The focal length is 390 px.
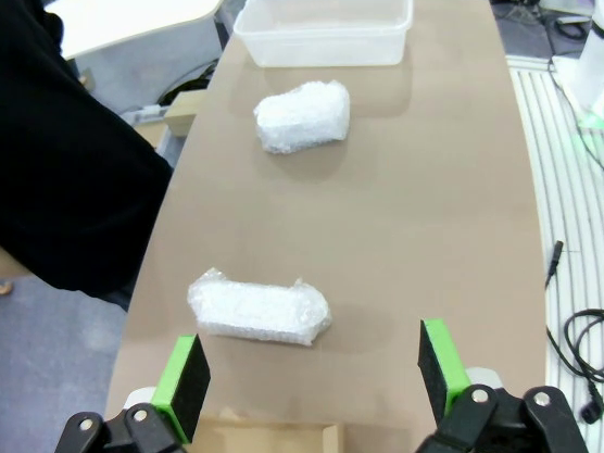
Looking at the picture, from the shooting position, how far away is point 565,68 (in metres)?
0.771

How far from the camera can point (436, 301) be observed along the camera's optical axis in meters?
0.484

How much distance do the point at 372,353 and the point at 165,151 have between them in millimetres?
1627

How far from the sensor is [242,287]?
459 mm

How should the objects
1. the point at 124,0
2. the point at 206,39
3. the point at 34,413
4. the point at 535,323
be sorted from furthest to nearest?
the point at 206,39, the point at 34,413, the point at 124,0, the point at 535,323

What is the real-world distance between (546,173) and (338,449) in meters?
0.643

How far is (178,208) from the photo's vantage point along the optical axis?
0.632m

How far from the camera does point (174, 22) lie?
0.940 meters

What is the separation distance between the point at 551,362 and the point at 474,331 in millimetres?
206

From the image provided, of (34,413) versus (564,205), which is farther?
(34,413)

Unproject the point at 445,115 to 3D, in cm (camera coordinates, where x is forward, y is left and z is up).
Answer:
(61.7, -24.1, 18.6)

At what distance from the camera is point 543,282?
0.461 m

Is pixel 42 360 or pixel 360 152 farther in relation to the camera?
pixel 42 360

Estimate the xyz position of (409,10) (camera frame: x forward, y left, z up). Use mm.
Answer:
(605, -186, 379)

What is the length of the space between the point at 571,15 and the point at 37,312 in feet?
12.162

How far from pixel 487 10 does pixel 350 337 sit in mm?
770

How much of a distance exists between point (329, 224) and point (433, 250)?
0.152m

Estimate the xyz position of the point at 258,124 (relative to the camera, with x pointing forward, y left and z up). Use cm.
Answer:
(61.2, 7.0, 16.2)

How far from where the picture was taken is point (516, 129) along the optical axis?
1.898ft

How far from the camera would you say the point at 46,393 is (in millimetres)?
1513

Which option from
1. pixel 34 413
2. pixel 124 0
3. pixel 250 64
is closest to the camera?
pixel 250 64

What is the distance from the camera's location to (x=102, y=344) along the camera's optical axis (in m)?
1.585
